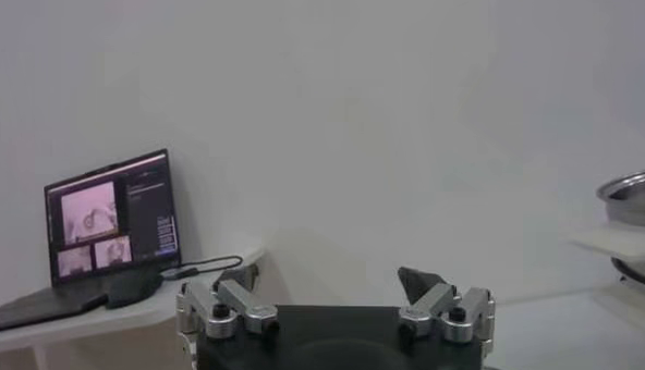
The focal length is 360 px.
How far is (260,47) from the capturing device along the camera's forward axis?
763 millimetres

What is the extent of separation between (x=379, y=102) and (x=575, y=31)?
1.164 ft

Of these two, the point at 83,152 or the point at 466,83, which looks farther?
the point at 83,152

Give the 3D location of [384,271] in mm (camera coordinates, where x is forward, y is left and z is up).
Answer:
(720, -123, -173)

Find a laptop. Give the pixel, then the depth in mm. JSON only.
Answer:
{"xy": [112, 224], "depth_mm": 817}

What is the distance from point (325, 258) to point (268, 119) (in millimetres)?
318

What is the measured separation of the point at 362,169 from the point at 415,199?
0.120m

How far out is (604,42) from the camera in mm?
615

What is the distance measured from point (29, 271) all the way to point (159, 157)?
20.70 inches

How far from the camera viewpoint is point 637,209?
30.8 cm

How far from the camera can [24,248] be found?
93.6 cm

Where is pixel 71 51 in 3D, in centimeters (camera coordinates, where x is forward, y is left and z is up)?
(87.7, 63.0, 33.4)

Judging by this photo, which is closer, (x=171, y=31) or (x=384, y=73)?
(x=384, y=73)

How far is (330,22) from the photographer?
726mm

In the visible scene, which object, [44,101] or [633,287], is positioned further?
[44,101]

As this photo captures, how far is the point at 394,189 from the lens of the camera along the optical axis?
710 millimetres

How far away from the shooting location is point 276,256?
77.4cm

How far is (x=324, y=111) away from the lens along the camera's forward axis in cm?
73.7
